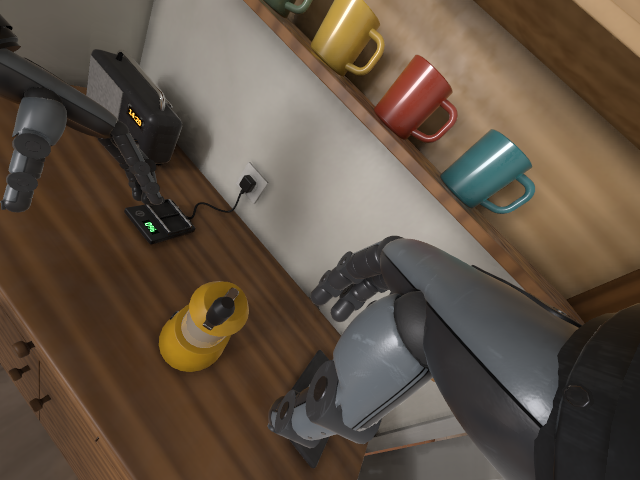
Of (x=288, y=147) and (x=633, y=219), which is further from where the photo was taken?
(x=288, y=147)

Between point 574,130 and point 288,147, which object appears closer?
point 574,130

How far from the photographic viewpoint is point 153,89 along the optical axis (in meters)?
0.63

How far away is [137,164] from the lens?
0.30 m

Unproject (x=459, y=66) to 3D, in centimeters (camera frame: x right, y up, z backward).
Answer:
(23.5, 29.2, -41.7)

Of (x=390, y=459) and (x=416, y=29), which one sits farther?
(x=390, y=459)

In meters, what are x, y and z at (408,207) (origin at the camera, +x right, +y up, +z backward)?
(0.191, 0.070, -0.534)

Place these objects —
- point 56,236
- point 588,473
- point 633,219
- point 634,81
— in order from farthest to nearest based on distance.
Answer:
1. point 56,236
2. point 633,219
3. point 634,81
4. point 588,473

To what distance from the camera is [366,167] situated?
0.55 m

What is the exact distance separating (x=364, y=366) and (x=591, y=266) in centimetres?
55.2

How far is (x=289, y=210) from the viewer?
0.68 metres

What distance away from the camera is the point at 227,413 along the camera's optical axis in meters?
0.43

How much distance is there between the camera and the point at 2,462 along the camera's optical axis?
0.75 m

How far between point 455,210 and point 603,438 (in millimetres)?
336

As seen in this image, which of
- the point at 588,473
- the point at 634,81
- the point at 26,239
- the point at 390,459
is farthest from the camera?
the point at 390,459

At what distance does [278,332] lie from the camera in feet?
1.96

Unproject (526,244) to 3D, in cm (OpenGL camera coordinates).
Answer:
(37.3, -0.8, -44.7)

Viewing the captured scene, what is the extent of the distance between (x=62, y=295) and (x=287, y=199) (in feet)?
1.54

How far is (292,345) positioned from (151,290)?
32.7 centimetres

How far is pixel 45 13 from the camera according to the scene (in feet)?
1.86

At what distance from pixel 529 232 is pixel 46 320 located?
794 millimetres

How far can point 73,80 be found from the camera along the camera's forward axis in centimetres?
69.2

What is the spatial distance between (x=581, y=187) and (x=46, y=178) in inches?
37.91
